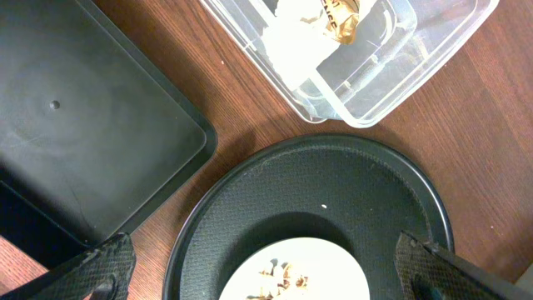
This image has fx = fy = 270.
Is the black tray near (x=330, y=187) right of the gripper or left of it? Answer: right
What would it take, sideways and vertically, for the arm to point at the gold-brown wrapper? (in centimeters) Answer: 7.4 right, then 7.6 up
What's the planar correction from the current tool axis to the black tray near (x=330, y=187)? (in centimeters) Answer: 7.6 right, then 11.0 down
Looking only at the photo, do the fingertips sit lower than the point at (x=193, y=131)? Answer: yes
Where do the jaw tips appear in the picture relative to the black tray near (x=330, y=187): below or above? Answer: below
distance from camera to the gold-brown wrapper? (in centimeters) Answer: 26.5
